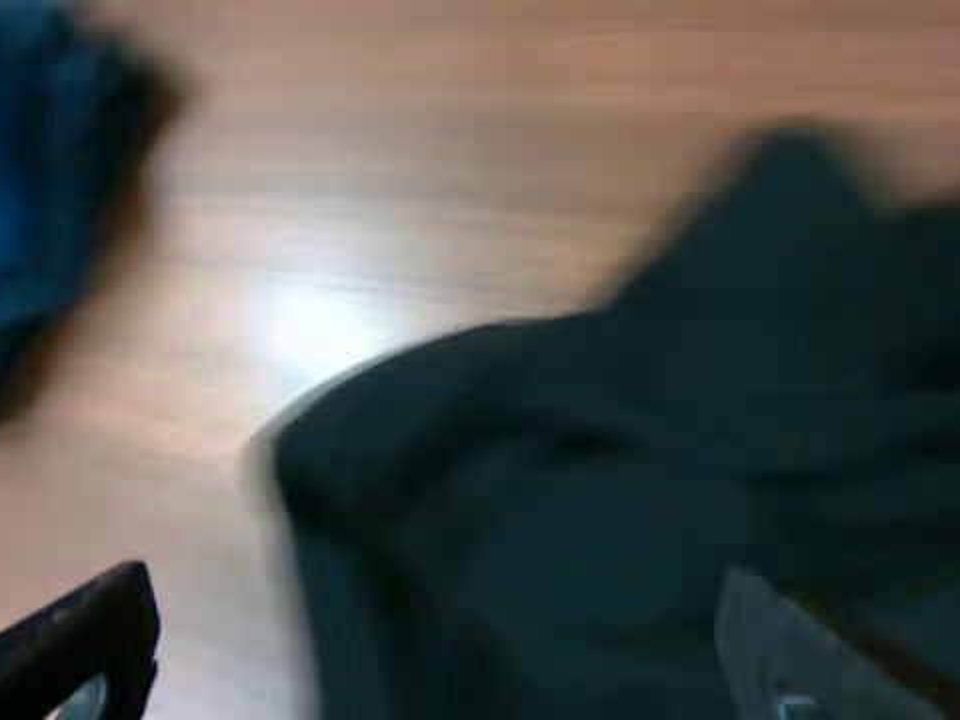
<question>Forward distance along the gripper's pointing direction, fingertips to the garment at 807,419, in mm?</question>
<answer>approx. 138 mm</answer>
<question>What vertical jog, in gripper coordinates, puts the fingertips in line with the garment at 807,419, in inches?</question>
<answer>down: 1.9 in</answer>
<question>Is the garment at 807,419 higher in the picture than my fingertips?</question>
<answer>yes</answer>
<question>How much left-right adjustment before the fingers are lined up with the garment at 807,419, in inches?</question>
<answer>right: 5.2 in</answer>
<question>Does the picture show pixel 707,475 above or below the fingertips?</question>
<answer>above</answer>
